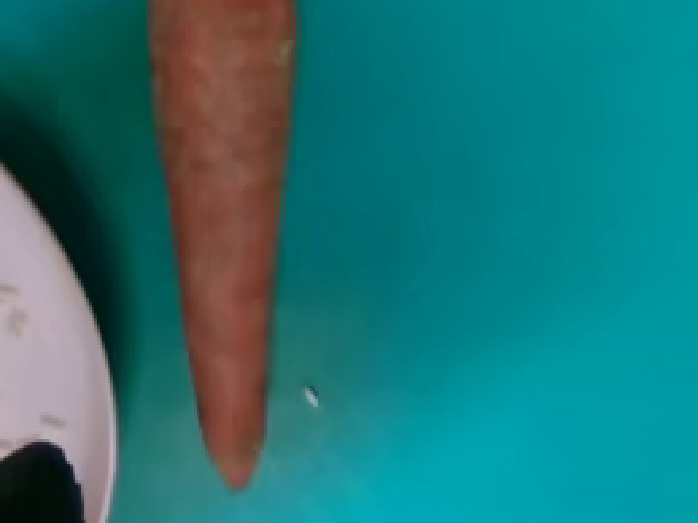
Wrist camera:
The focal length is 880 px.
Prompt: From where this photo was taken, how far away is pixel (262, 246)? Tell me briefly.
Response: The camera is separated from pixel (262, 246) by 18.2 cm.

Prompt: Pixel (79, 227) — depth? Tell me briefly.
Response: The depth of pixel (79, 227) is 20.0 cm.

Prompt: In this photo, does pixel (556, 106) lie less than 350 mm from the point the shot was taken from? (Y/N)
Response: Y

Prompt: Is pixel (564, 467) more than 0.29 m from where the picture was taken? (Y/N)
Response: N

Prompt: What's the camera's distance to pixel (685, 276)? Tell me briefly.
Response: Pixel (685, 276) sits 21.1 cm from the camera.

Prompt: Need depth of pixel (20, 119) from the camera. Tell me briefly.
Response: In this image, the depth of pixel (20, 119) is roughly 19.0 cm.

